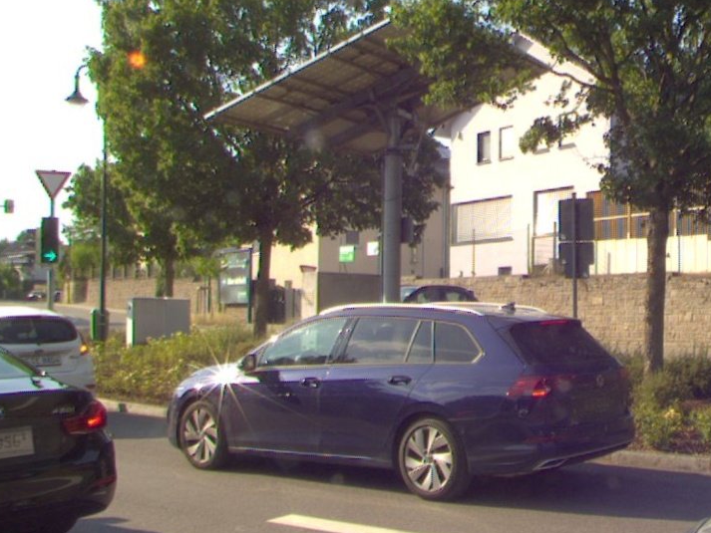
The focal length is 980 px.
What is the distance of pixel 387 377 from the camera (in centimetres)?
777

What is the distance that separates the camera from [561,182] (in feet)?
126

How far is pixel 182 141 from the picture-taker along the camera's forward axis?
16.9 metres

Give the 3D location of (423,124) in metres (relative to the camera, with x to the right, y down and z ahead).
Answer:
(1.20, -2.35, 16.95)

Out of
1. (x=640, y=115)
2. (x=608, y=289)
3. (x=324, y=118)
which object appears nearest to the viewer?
(x=640, y=115)

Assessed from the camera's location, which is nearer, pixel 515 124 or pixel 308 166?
pixel 308 166

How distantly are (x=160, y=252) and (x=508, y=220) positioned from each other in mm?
15733

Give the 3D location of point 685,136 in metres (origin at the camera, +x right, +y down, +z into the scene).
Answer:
(3.69, -1.41, 10.57)

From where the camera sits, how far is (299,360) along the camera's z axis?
29.0 ft

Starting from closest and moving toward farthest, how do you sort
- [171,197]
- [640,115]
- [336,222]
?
1. [640,115]
2. [171,197]
3. [336,222]

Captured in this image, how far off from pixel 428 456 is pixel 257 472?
211 cm

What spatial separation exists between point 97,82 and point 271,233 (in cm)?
421

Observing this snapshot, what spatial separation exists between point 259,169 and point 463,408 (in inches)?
544

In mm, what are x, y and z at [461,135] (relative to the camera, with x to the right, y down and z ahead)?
(4806, -5637, 44088)

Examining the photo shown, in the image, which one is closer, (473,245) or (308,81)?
(308,81)

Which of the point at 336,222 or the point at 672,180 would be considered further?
the point at 336,222

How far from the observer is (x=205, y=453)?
9.33m

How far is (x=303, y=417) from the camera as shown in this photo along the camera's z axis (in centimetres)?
832

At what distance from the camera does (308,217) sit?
1875cm

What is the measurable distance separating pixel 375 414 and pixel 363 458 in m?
0.39

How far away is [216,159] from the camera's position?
17.5 m

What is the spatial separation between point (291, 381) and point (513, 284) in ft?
84.1

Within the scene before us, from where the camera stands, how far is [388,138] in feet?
57.6
